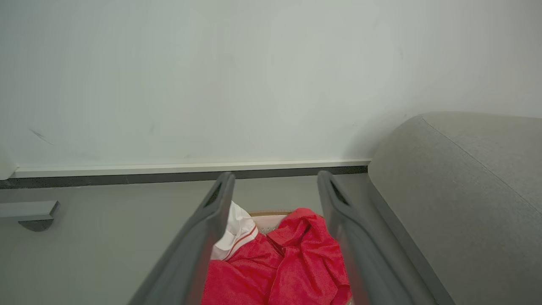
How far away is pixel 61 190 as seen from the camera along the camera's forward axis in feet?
1.888

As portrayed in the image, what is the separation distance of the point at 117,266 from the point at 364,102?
0.773 metres

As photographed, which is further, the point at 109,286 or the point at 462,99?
the point at 462,99

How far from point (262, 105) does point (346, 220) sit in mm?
513

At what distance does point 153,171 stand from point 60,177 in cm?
25.8

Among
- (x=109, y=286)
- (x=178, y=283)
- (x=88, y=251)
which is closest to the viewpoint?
(x=178, y=283)

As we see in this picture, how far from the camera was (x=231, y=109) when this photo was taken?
1.798 ft

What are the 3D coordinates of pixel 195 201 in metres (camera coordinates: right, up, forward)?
(-0.229, -0.121, 0.619)

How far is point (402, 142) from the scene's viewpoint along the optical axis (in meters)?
0.530

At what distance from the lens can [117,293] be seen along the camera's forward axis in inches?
16.35

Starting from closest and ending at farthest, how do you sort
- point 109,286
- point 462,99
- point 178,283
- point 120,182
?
1. point 178,283
2. point 109,286
3. point 120,182
4. point 462,99

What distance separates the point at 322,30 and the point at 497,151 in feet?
1.445

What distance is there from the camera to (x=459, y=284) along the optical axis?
1.270ft

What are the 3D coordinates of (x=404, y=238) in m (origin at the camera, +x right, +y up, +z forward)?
(0.346, -0.200, 0.529)

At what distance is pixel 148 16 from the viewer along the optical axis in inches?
15.22

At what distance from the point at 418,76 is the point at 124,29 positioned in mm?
749

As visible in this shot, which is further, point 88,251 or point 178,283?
point 88,251

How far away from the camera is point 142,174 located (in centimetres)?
62.5

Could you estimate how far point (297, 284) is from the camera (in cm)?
35.6

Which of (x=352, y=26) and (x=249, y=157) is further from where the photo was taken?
(x=249, y=157)

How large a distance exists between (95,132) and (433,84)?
0.969 m

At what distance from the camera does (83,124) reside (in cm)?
49.4

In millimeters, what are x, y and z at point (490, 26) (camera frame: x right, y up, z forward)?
(602, 371, 527)
